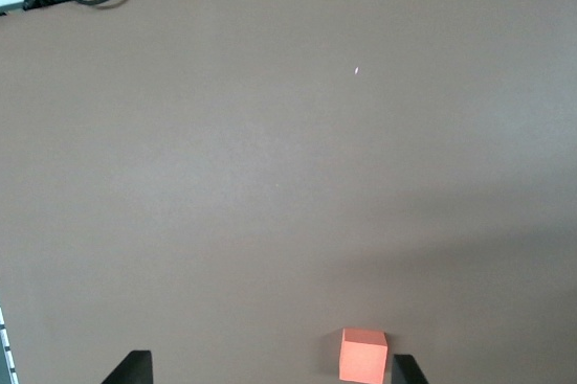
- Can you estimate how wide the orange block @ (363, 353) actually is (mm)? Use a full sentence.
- From the image, the width of the orange block @ (363, 353) is estimated at 66 millimetres.
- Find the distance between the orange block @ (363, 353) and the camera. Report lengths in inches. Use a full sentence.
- From the viewpoint of this photo, the orange block @ (363, 353) is 23.0 inches away.
